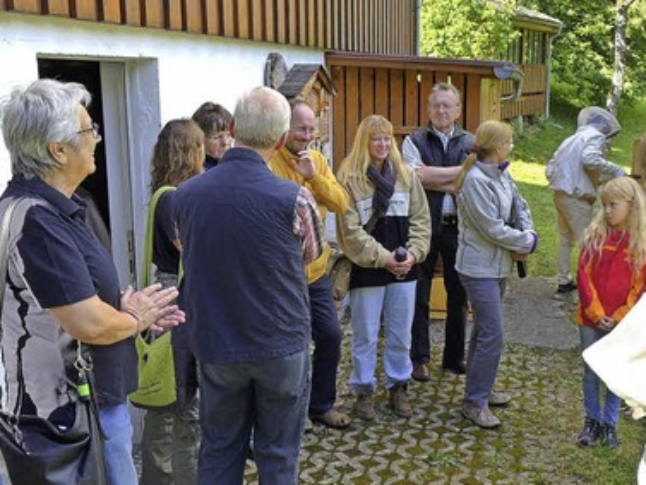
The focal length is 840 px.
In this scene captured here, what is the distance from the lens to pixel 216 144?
4295mm

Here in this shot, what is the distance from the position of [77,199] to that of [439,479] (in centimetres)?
275

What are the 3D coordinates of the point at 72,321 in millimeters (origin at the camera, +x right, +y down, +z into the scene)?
(-719, 227, 2401)

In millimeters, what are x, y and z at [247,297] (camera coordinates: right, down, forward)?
(-287, 210, 3185)

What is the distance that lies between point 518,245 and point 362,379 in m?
1.32

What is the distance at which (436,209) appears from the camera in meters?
5.99

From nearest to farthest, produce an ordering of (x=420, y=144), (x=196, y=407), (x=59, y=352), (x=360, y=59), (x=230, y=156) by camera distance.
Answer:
(x=59, y=352) → (x=230, y=156) → (x=196, y=407) → (x=420, y=144) → (x=360, y=59)

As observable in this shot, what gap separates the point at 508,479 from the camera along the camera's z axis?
14.9 ft

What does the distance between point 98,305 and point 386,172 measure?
3092 mm

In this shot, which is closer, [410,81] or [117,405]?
[117,405]

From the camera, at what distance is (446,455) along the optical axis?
15.8 ft

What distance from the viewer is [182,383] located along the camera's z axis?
3868 mm

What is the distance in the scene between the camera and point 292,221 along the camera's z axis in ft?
10.5

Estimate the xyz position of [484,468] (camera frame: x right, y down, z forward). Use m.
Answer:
(0.91, 1.27, 4.65)

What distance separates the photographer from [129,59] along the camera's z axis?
4.53m

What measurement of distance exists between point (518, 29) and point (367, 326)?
22.8 metres

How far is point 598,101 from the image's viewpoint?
31.9 meters

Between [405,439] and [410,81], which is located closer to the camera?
[405,439]

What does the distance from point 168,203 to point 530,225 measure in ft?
8.44

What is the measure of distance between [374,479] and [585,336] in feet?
5.01

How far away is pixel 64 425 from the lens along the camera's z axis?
2.41m

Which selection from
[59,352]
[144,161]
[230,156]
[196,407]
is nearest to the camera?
[59,352]

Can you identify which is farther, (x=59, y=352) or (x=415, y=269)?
(x=415, y=269)
